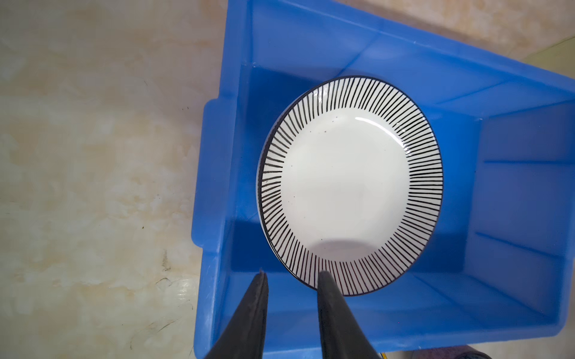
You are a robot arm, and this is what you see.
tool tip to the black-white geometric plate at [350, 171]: 15 cm
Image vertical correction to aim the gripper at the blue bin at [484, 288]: down
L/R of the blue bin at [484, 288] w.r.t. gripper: right
